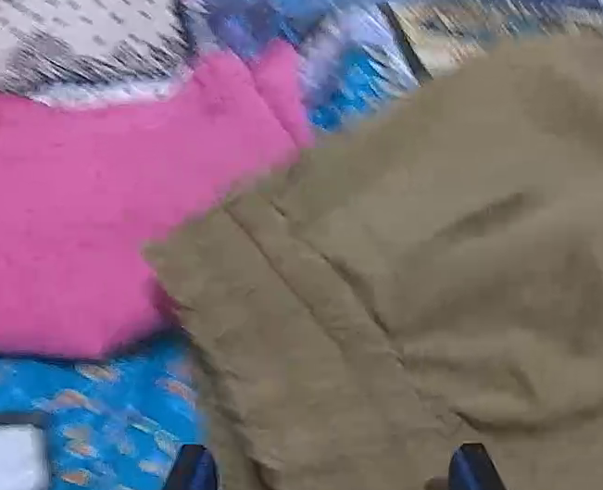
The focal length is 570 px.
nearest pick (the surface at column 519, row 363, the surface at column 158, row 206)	The surface at column 519, row 363.
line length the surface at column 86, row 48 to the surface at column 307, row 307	29 centimetres.
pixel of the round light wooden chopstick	Round light wooden chopstick not visible.
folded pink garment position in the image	column 33, row 208
